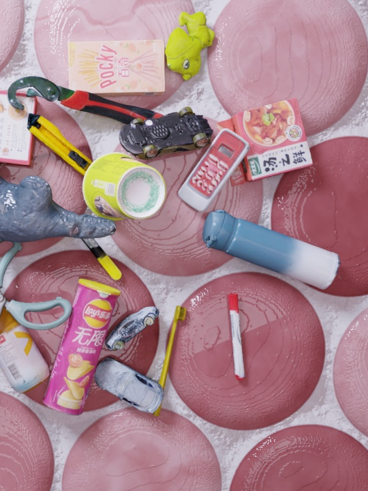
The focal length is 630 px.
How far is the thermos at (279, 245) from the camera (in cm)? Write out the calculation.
Edge pixels: (204, 224), (337, 274)
Physical size across the line of sight ≈ 23.2 cm
Apparent size = √((337 - 204)² + (274 - 224)²) = 142 px
Depth = focal length · physical size / apparent size = 630 · 23.2 / 142 = 102.9 cm
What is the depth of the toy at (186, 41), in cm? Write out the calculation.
Edge pixels: (203, 12), (173, 71)
Physical size across the line of sight ≈ 10.7 cm
Apparent size = √((203 - 173)² + (71 - 12)²) = 66 px
Depth = focal length · physical size / apparent size = 630 · 10.7 / 66 = 102.1 cm
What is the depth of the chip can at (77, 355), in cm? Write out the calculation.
Edge pixels: (100, 283), (59, 411)
Physical size across the line of sight ≈ 22.0 cm
Apparent size = √((100 - 59)² + (411 - 283)²) = 134 px
Depth = focal length · physical size / apparent size = 630 · 22.0 / 134 = 103.4 cm
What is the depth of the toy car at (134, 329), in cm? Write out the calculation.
Edge pixels: (105, 348), (156, 307)
Physical size across the line of sight ≈ 10.8 cm
Apparent size = √((156 - 105)² + (348 - 307)²) = 65 px
Depth = focal length · physical size / apparent size = 630 · 10.8 / 65 = 104.7 cm
